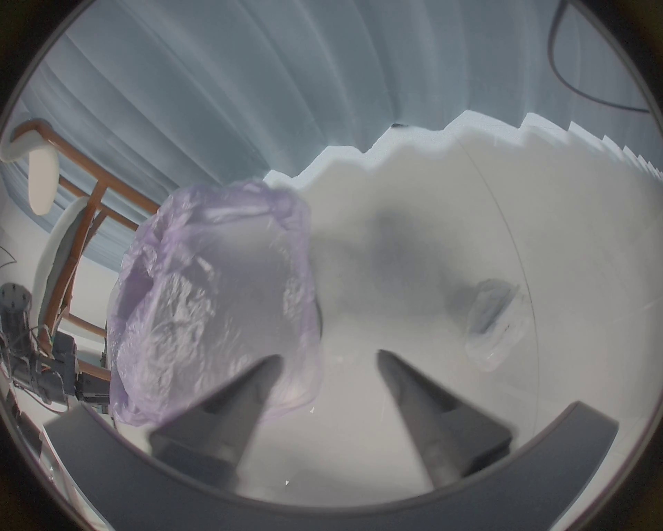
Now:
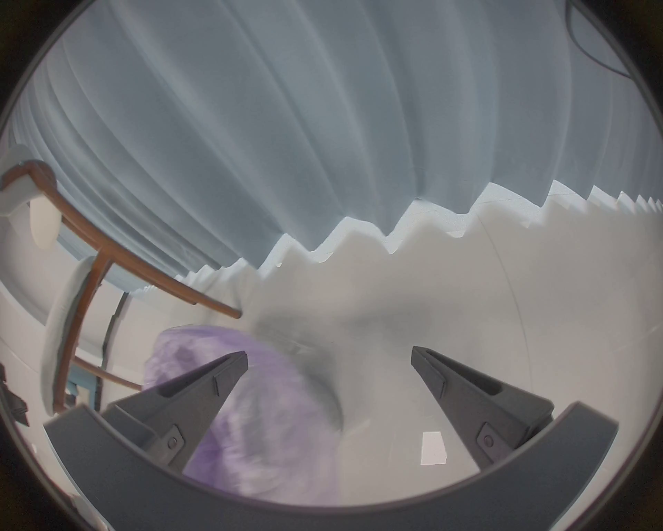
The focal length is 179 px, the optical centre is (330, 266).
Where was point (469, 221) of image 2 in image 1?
[447, 140]
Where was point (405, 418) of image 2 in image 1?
[390, 313]
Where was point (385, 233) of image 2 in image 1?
[363, 151]
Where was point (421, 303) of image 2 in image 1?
[399, 204]
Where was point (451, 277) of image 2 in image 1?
[429, 182]
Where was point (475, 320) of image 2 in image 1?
[455, 215]
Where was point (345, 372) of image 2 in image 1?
[325, 273]
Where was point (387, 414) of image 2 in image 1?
[370, 310]
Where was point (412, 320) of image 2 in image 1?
[391, 219]
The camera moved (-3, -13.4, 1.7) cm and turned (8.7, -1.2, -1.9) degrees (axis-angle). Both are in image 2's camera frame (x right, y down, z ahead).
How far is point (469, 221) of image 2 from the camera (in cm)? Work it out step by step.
In image 1: (447, 140)
Lens distortion: too large to triangulate
Estimated depth ≈ 35.2 cm
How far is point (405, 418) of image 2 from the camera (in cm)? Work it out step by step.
In image 1: (390, 313)
Lens distortion: too large to triangulate
Estimated depth ≈ 21.8 cm
